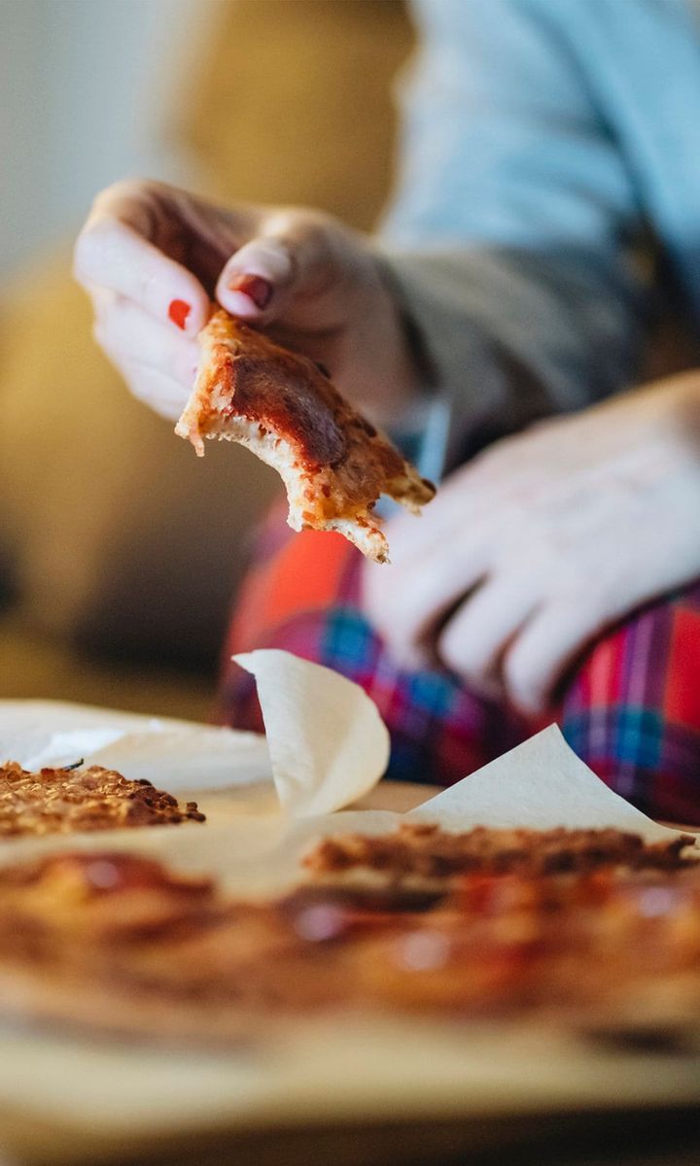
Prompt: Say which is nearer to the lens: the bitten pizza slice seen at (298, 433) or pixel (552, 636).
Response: the bitten pizza slice seen at (298, 433)

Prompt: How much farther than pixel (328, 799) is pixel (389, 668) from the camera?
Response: 23.9 centimetres

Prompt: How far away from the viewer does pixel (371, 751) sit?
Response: 60.1 centimetres

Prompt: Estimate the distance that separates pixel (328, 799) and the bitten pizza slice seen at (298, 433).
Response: 11.6 centimetres

